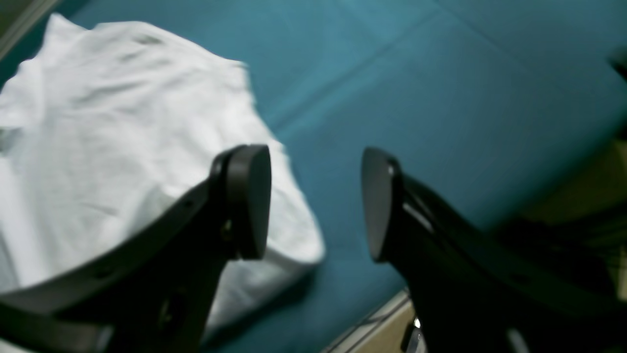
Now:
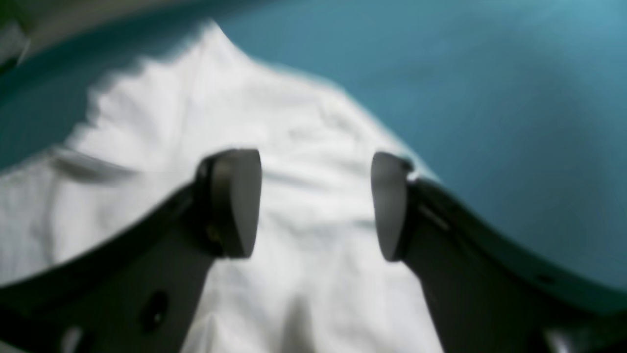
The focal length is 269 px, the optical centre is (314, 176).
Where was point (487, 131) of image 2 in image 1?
[266, 24]
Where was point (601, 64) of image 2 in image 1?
out of view
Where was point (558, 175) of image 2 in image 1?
[304, 32]
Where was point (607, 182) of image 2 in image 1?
[329, 26]
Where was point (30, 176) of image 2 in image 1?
out of view
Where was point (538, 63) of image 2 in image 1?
out of view
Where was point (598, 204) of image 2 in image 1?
[324, 38]
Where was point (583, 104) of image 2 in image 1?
out of view
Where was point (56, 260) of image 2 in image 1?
out of view
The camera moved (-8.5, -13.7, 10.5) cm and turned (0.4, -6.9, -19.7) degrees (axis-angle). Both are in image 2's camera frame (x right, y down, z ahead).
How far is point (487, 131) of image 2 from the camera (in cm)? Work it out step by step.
Match in image 1: (266, 24)
Lens distortion: small
Corrected for the turn = (266, 24) rotated by (-0.4, 6.9, 19.7) degrees = (351, 25)
Parallax in x = 351 - 487 = -136 px
Pixels from centre = 351 - 314 = 37 px
Depth = (focal length × move right - pixels from centre × move ahead) / parallax = (269 × (-8.5) - 37 × 10.5) / (-136) = (-2286.5 - 388.5) / (-136) = -2675 / (-136) = 19.7 cm
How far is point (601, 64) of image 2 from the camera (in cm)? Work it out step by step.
Match in image 1: out of view, so can't triangulate
Estimated depth ≈ 20.6 cm
